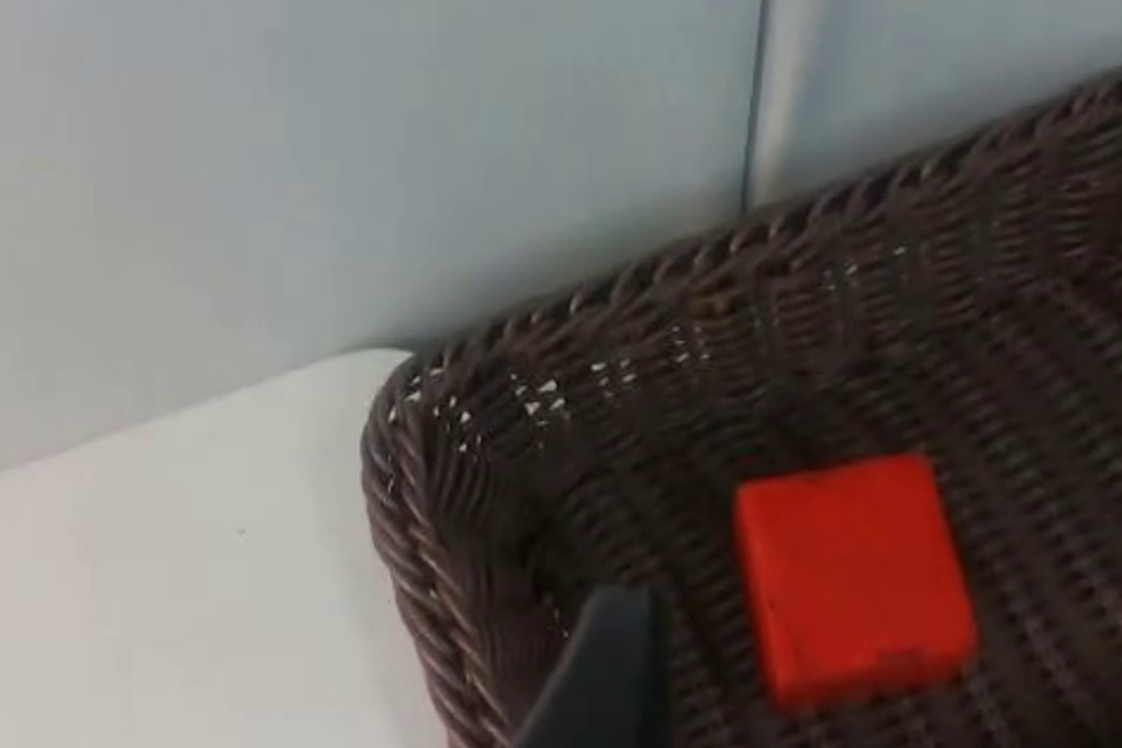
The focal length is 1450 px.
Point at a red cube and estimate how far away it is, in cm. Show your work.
Pixel: (848, 555)
Opposite edges: (834, 468), (877, 691)
Span in pixels = √((877 - 834)² + (691 - 468)²) = 227 px
True span ≈ 5.4 cm
Distance from the camera = focal length · true span / span in pixels = 1450 · 5.4 / 227 = 34.5 cm
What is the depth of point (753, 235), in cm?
38.7
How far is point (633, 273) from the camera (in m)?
0.383
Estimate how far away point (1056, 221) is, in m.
0.421
